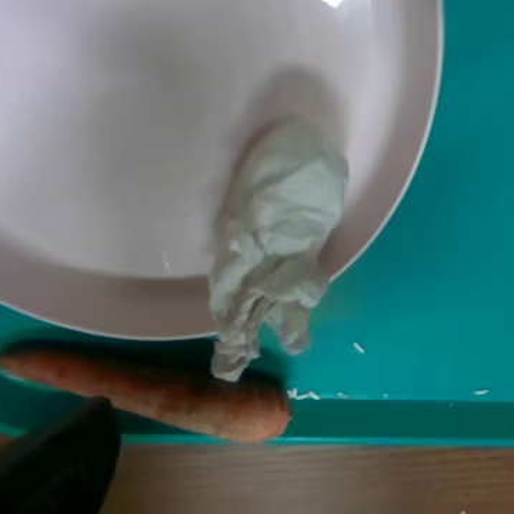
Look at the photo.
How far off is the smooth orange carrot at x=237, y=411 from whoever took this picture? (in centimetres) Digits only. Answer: 19.2
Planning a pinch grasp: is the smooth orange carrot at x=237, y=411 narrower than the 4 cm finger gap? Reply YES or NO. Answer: YES
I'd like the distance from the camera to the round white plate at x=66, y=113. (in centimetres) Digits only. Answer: 15.2
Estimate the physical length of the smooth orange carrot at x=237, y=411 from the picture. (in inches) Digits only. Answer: 4.8
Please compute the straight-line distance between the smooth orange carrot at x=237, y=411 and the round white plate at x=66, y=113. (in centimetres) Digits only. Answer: 12.8
